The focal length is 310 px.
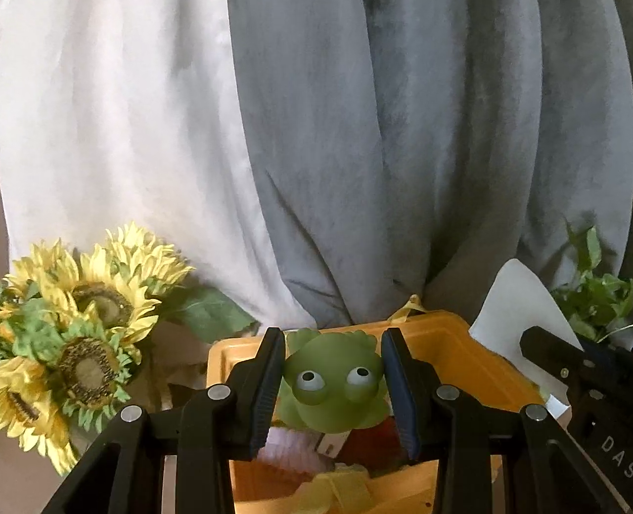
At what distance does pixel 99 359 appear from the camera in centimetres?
15.3

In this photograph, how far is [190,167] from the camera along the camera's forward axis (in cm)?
26.5

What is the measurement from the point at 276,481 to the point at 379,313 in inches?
9.34

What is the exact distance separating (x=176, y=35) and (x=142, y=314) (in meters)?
0.255

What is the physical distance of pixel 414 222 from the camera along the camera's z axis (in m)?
0.329

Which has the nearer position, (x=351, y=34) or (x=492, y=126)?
(x=351, y=34)

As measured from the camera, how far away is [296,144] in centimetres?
28.2

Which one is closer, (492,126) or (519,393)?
(519,393)

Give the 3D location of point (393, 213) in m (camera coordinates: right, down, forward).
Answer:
(0.084, -0.047, 0.320)

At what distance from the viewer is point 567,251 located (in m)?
0.336

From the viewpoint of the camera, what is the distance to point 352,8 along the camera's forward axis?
20.0 cm

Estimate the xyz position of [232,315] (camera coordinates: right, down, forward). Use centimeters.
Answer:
(-9.3, 6.4, 32.3)

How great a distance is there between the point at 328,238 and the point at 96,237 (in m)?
0.272

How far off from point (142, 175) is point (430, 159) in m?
0.308

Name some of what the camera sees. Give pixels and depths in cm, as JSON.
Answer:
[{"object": "orange bin", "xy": [485, 367], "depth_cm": 26.9}, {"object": "white cloth", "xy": [519, 313], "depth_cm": 13.6}, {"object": "soft green frog toy", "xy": [332, 380], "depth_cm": 10.3}]

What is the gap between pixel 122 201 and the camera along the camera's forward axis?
0.950 ft

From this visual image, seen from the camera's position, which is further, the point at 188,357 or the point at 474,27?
the point at 188,357

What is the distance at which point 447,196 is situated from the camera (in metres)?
0.346
